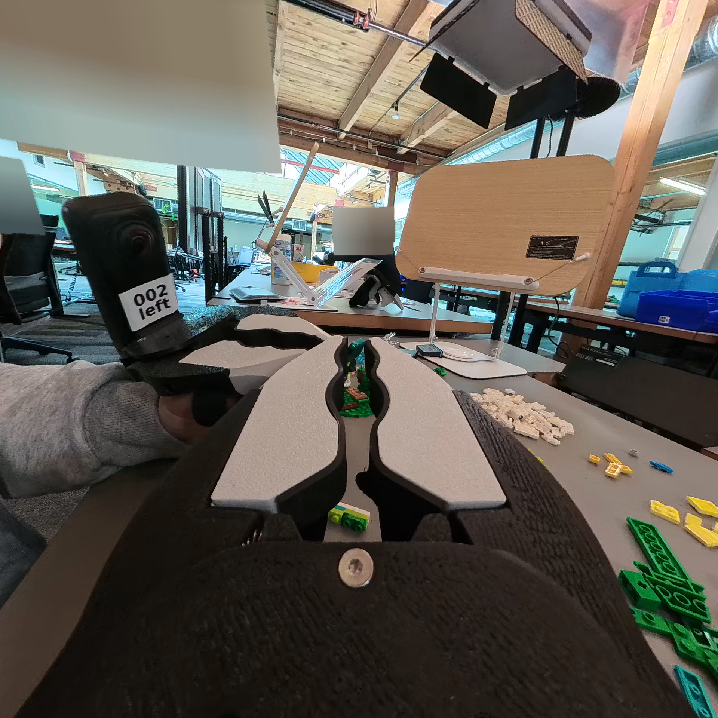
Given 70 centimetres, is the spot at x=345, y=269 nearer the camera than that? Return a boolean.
False
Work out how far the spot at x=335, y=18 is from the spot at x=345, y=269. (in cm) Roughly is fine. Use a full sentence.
As the crow flies, the spot at x=335, y=18 to the spot at x=345, y=269 is 331 centimetres.
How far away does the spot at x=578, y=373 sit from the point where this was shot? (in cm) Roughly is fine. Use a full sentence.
The distance between the lens and the spot at x=578, y=373 is 58 centimetres.
